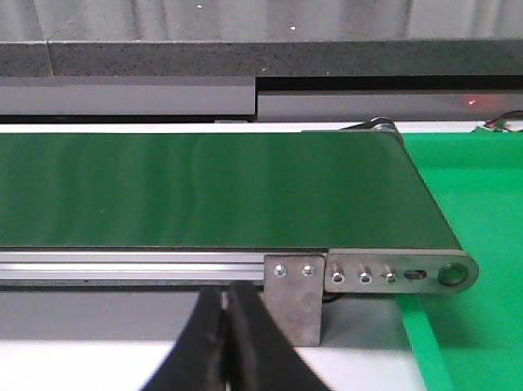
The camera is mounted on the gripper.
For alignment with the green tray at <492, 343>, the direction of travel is right.
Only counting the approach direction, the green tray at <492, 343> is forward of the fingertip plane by 16.7 centimeters.
